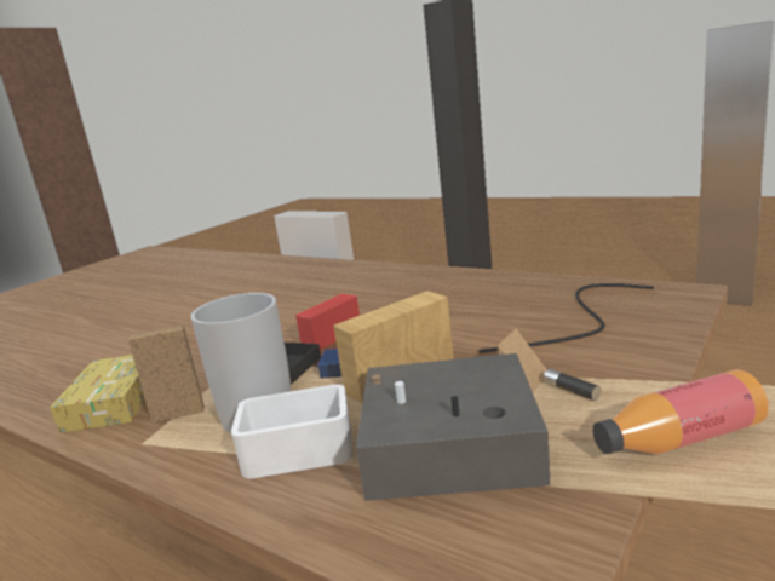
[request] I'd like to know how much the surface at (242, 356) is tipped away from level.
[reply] About 89 degrees
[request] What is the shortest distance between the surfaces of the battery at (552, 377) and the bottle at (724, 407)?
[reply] About 0.070 m
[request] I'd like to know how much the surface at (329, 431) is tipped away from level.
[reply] About 90 degrees
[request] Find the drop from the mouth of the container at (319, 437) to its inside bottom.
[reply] About 0.044 m
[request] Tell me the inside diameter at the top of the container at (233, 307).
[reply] About 0.089 m
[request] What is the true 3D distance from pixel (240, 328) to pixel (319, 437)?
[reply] About 0.146 m
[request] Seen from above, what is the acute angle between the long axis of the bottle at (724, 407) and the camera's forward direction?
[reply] About 77 degrees
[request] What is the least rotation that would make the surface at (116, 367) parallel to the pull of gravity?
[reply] About 90 degrees
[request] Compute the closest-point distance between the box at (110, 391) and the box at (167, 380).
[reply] About 0.027 m
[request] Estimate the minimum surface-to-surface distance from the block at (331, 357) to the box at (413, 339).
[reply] About 0.041 m
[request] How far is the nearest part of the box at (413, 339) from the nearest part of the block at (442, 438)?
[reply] About 0.023 m
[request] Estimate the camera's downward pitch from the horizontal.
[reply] About 19 degrees
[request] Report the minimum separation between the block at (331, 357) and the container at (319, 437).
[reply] About 0.117 m
